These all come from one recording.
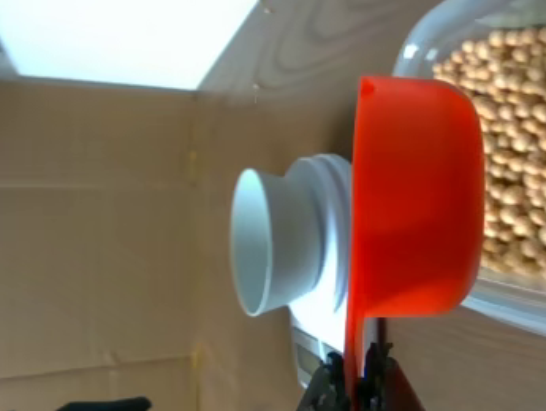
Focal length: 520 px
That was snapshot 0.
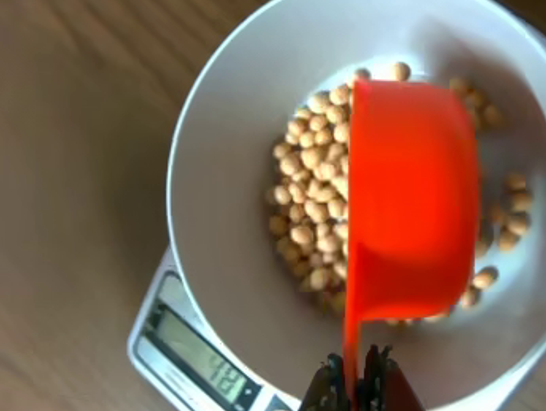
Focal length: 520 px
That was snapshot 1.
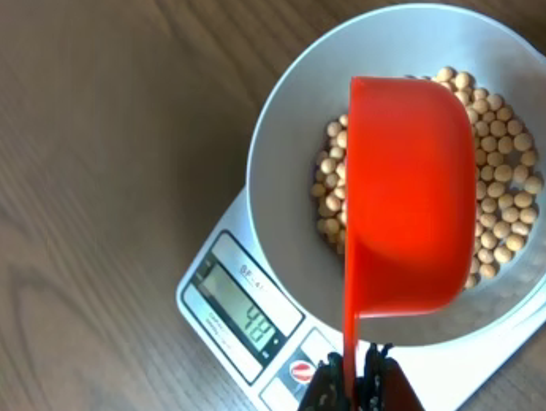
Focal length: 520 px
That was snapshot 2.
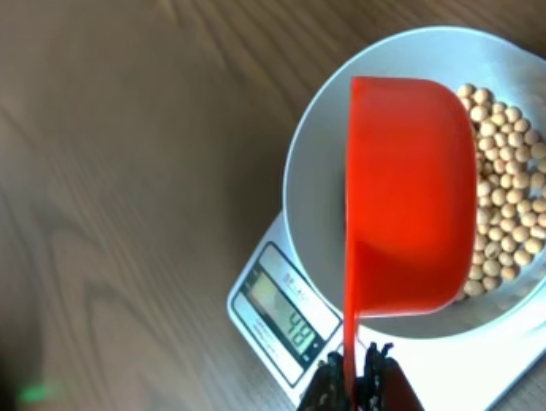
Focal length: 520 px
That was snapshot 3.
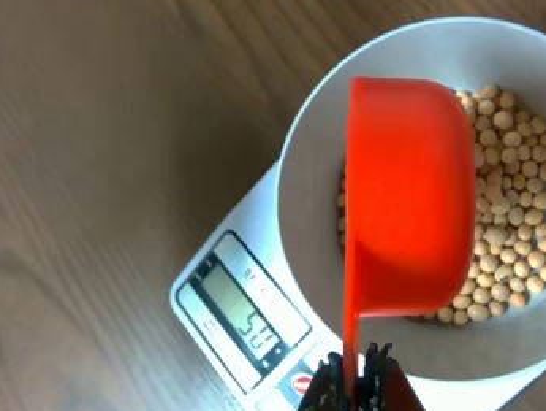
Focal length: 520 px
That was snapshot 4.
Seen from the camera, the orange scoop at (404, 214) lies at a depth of 9.6 cm.
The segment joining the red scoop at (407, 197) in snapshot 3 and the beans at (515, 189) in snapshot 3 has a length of 12.5 cm.
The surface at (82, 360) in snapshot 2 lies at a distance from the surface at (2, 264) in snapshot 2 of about 10.9 cm.
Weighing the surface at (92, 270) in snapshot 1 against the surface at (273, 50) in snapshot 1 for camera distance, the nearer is the surface at (273, 50) in snapshot 1.
